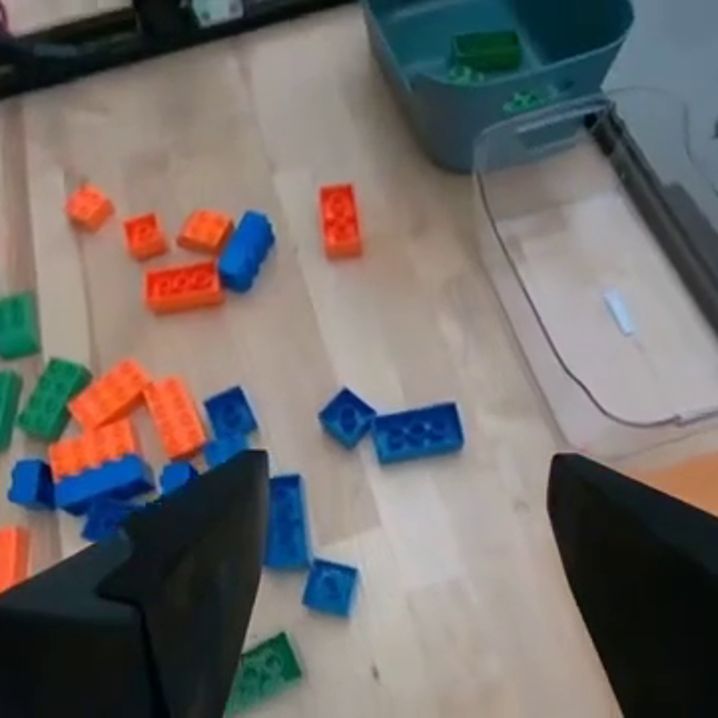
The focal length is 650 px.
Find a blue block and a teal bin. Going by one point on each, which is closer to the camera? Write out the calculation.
Blue block: pixel (421, 431), depth ≈ 48.3 cm
Teal bin: pixel (573, 30), depth ≈ 59.4 cm
Comparison: 48.3 < 59.4
Closer to the camera: blue block
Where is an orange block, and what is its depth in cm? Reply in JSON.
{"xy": [0, 545], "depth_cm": 46.6}
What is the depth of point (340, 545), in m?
0.47
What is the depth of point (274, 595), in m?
0.45
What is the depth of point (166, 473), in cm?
47.0
